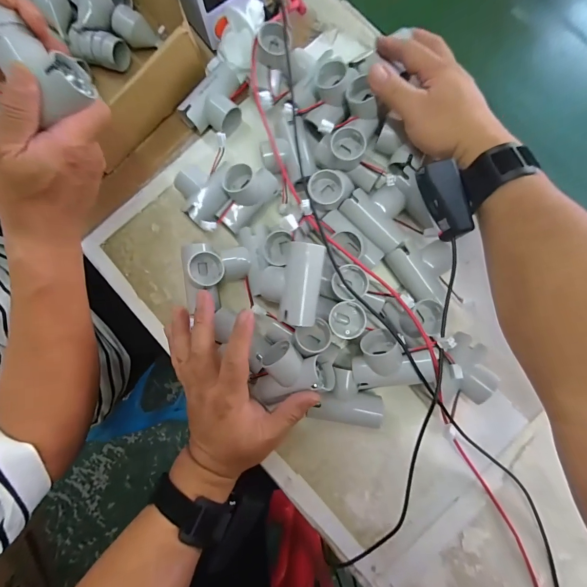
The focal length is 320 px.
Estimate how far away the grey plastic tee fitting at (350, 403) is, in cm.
33.1
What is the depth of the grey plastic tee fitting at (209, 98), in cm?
36.9
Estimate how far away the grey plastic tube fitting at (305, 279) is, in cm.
30.6
